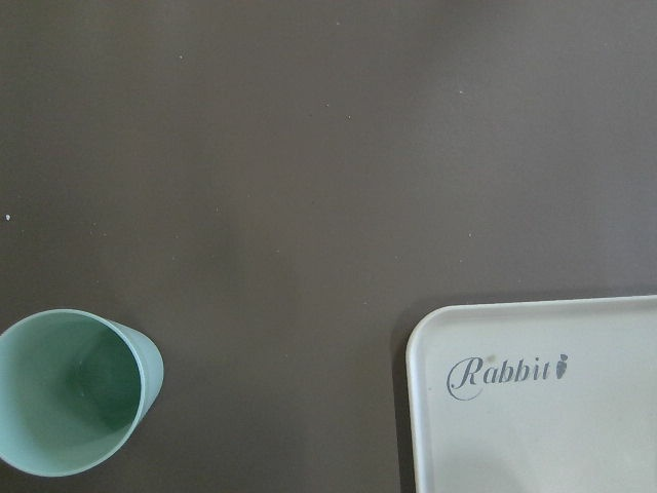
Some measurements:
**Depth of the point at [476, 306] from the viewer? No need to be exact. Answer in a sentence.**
That's 32 centimeters.

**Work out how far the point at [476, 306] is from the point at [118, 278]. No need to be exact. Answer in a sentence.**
That's roughly 24 centimeters.

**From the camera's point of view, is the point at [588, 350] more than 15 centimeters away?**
Yep

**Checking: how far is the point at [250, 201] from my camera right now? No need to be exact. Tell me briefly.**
Roughly 33 centimeters from the viewpoint.

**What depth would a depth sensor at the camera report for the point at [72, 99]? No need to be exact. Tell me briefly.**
Roughly 33 centimeters from the viewpoint.

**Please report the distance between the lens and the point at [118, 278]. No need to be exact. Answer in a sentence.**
The point at [118, 278] sits about 31 centimeters away.

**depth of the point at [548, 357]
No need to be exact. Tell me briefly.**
Depth: 33 centimeters.

